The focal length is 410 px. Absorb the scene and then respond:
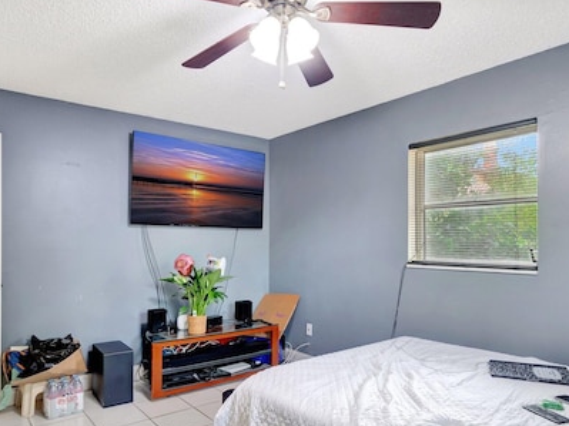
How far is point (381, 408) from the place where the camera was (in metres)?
1.60

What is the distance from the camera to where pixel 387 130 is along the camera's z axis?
3.40 metres

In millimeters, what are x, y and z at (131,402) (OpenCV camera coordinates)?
(-1165, 1456, 3029)

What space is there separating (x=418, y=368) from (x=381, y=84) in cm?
197

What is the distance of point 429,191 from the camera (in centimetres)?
318

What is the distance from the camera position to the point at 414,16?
5.54ft

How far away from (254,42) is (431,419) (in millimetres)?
1732

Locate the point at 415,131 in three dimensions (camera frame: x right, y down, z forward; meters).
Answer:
(1.01, -0.61, 3.19)

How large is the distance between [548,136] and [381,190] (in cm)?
123

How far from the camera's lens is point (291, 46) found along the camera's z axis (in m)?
1.92

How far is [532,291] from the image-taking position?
2480 millimetres

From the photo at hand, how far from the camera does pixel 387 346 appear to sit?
258 cm

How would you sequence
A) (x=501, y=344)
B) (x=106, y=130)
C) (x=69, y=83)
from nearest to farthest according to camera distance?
(x=501, y=344) → (x=69, y=83) → (x=106, y=130)

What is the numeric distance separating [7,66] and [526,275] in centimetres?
358

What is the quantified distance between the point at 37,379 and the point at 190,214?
184 cm

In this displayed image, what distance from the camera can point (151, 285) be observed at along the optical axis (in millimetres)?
3750

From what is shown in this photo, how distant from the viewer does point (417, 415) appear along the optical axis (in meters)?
1.53

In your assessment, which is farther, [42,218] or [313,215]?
[313,215]

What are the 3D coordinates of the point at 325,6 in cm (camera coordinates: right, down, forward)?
(17, -84, 175)

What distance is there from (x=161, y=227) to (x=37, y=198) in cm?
102

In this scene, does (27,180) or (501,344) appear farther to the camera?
(27,180)

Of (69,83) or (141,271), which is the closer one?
(69,83)

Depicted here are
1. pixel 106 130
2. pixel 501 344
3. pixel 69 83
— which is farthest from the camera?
pixel 106 130
